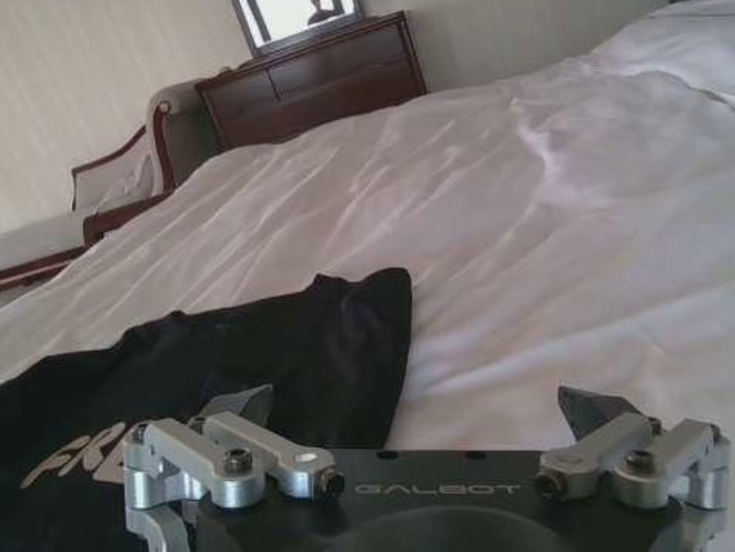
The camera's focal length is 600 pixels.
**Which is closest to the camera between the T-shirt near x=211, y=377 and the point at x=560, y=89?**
The T-shirt near x=211, y=377

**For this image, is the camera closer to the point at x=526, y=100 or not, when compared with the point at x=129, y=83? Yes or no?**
Yes

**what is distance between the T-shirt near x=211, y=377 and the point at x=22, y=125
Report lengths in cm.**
Approximately 411 centimeters

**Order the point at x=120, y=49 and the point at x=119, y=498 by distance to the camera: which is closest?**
The point at x=119, y=498

